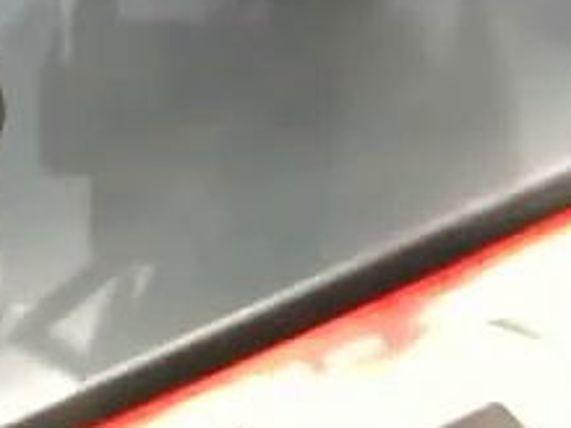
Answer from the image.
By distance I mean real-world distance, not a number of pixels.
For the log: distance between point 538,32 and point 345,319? About 0.090 m
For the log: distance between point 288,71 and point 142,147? About 0.042 m
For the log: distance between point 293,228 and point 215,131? About 0.031 m
